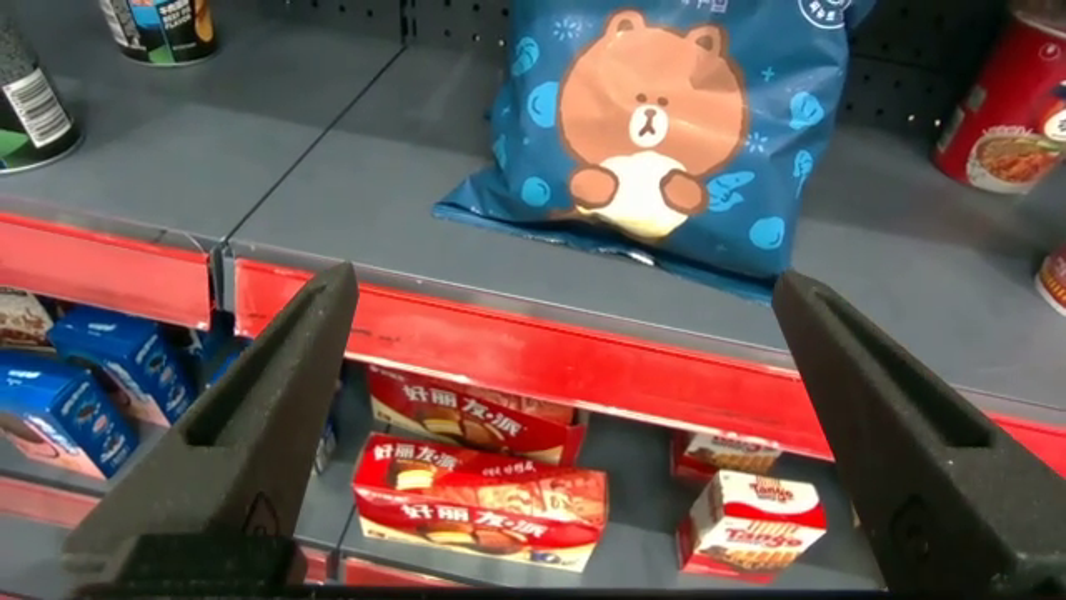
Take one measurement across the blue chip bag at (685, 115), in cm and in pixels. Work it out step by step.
Real span ~ 16.1 cm
Opposite edges: (510, 70), (821, 150)
Span in pixels = sqrt((821 - 510)**2 + (150 - 70)**2) = 321 px
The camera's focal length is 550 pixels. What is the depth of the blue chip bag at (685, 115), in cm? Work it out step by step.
Distance from the camera = focal length * real span / span in pixels = 550 * 16.1 / 321 = 27.6 cm
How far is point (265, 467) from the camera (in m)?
0.079
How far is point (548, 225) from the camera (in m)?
0.306
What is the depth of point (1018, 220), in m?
0.380
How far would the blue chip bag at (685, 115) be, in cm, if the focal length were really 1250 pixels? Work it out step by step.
Distance from the camera = focal length * real span / span in pixels = 1250 * 16.1 / 321 = 62.7 cm
